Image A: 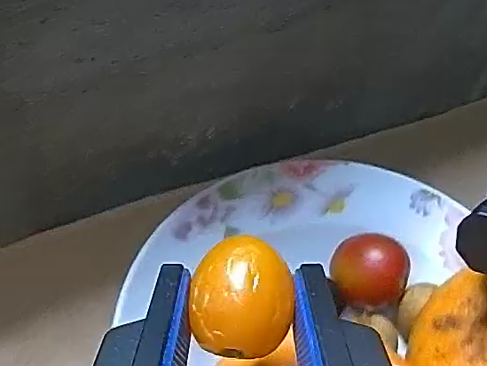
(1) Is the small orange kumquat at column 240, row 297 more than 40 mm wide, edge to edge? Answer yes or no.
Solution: No.
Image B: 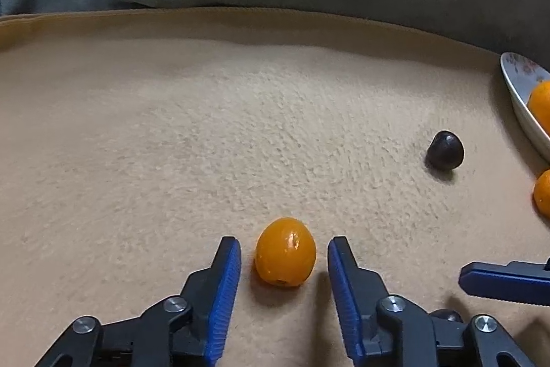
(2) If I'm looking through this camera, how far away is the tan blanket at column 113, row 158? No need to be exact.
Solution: 141 mm.
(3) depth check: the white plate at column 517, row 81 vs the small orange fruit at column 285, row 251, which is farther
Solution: The white plate.
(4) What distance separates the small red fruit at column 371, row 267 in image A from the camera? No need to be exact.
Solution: 206 mm.
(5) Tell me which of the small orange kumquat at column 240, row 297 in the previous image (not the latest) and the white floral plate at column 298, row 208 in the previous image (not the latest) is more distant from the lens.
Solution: The white floral plate.
